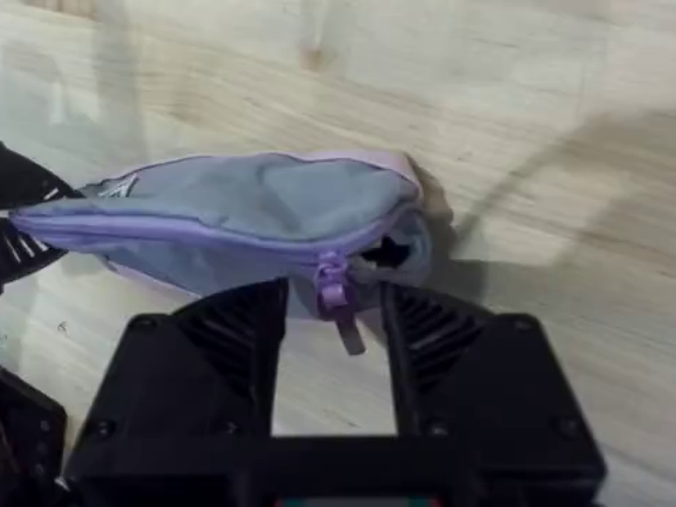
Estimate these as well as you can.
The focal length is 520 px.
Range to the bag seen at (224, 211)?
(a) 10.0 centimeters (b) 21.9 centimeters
(b) 21.9 centimeters
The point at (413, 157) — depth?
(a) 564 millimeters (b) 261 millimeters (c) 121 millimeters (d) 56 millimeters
(b) 261 millimeters
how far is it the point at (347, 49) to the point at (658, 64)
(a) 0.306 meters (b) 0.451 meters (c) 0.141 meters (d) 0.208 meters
(c) 0.141 meters
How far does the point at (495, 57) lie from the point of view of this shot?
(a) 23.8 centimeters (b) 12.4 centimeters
(a) 23.8 centimeters
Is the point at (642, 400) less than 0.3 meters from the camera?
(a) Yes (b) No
(a) Yes
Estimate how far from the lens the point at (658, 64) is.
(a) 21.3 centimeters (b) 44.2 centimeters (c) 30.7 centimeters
(a) 21.3 centimeters
